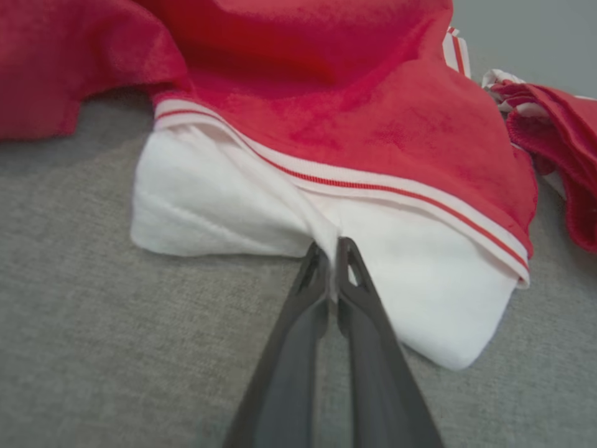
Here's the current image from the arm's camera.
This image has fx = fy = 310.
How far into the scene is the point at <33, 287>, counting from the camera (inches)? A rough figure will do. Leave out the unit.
4
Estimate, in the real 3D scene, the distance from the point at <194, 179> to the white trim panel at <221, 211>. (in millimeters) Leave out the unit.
12
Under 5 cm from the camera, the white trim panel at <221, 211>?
no
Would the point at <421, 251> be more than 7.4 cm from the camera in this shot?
yes
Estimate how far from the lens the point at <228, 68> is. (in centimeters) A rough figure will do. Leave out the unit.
13
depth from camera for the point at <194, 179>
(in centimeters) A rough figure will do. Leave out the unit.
10
